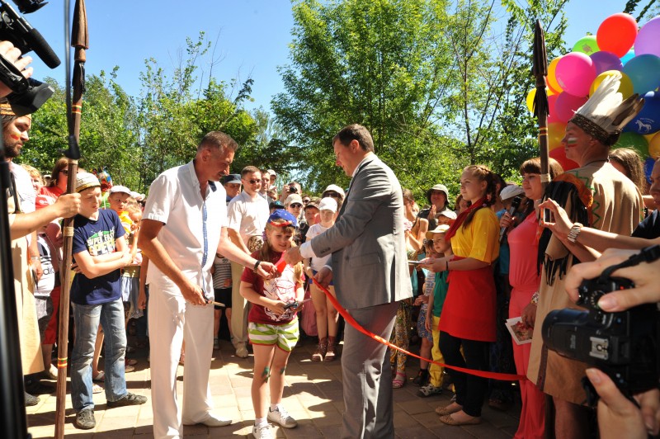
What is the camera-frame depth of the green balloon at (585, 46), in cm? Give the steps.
Edges: (571, 48), (599, 48)
Real size across the view ≈ 32.2 cm
Size in the image = 599 - 571 = 28 px
Focal length ≈ 470 px
Distance = focal length · real size / size in the image = 470 · 32.2 / 28 = 540.5 cm
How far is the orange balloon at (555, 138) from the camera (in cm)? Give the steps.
Edges: (552, 122), (553, 149)
Real size across the view ≈ 29.0 cm
Size in the image = √((553 - 552)² + (149 - 122)²) = 27 px
Distance = focal length · real size / size in the image = 470 · 29.0 / 27 = 504.8 cm
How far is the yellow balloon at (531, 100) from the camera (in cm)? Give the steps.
Edges: (534, 87), (531, 113)
Real size across the view ≈ 30.7 cm
Size in the image = √((534 - 531)² + (113 - 87)²) = 26 px
Distance = focal length · real size / size in the image = 470 · 30.7 / 26 = 555.0 cm
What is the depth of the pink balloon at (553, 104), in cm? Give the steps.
Edges: (552, 94), (550, 117)
Real size across the view ≈ 25.3 cm
Size in the image = √((552 - 550)² + (117 - 94)²) = 23 px
Distance = focal length · real size / size in the image = 470 · 25.3 / 23 = 517.0 cm
